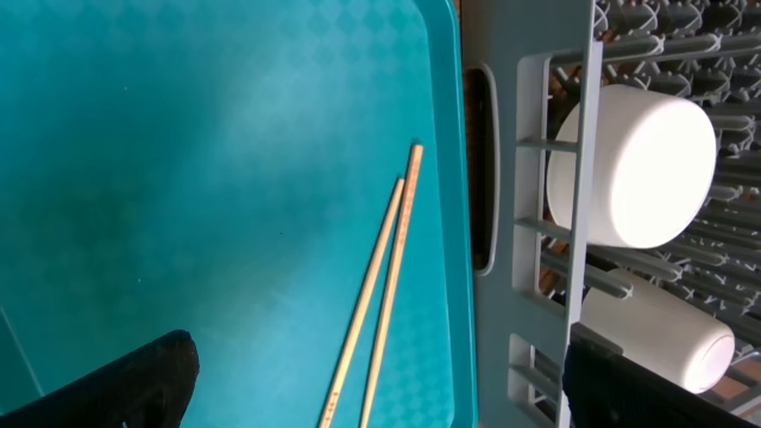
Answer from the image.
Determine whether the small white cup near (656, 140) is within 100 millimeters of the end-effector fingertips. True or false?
False.
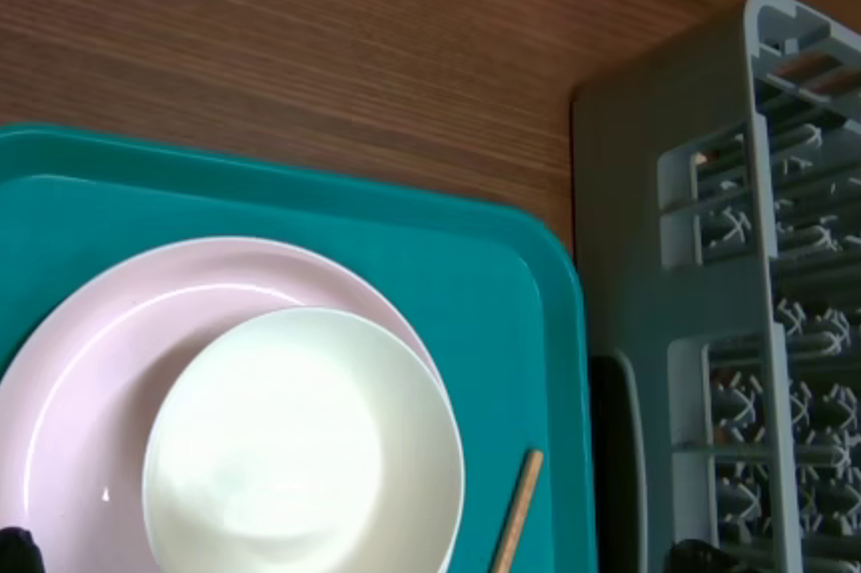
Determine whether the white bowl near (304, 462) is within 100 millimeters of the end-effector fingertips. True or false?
False.
